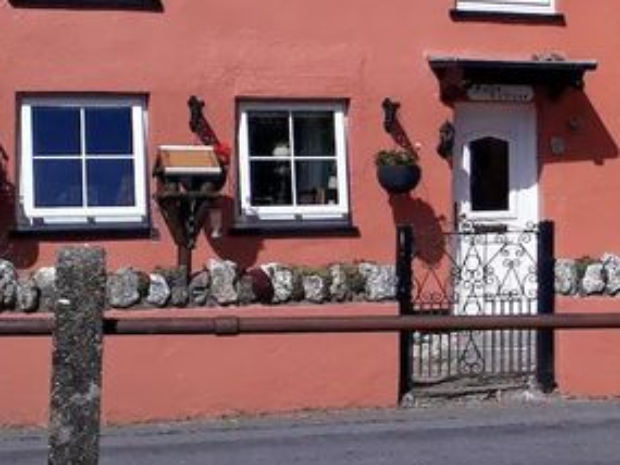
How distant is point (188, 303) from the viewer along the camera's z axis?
13136 millimetres

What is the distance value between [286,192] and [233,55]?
1.38m

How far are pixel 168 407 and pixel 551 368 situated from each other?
291 centimetres

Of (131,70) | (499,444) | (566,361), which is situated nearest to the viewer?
(499,444)

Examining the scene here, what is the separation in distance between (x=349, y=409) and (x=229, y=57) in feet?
15.3

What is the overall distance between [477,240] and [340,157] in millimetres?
1539

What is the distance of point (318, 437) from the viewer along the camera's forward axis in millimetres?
11930

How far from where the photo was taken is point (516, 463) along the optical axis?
1057 centimetres

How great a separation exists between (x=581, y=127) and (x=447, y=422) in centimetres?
616

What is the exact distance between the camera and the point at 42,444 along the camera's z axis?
11964 mm

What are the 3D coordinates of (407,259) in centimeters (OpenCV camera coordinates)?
(74, 21, 1349)

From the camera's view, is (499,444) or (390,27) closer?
(499,444)

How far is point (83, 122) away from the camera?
16.4 metres

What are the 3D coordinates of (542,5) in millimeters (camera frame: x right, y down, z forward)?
(2339, -2297, 17707)

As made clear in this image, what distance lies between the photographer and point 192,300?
518 inches

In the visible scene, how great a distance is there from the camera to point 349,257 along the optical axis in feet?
55.3

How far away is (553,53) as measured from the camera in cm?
1766

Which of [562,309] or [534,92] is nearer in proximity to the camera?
[562,309]

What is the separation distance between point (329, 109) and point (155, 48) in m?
1.78

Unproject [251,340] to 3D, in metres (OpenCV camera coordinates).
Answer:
(-0.42, 0.78, 13.00)

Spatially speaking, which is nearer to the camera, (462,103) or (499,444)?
(499,444)

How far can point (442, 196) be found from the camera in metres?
17.3

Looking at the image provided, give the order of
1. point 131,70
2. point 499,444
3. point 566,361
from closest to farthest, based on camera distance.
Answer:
point 499,444 → point 566,361 → point 131,70
